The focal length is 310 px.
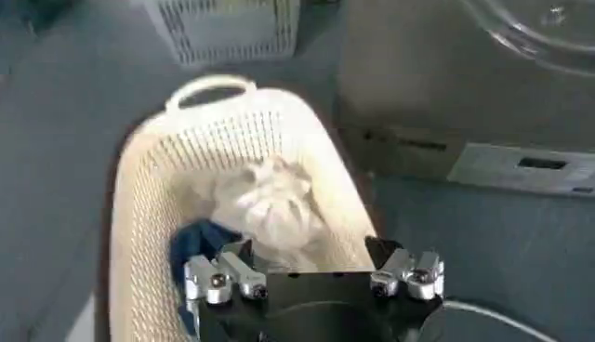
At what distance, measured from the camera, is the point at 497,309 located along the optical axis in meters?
0.452

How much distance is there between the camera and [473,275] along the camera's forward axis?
482mm

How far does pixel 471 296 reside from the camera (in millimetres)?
464

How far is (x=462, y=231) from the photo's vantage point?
523 millimetres

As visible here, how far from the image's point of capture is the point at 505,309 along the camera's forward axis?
0.451m

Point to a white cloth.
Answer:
[271,204]

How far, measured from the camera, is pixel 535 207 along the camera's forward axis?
0.540 metres
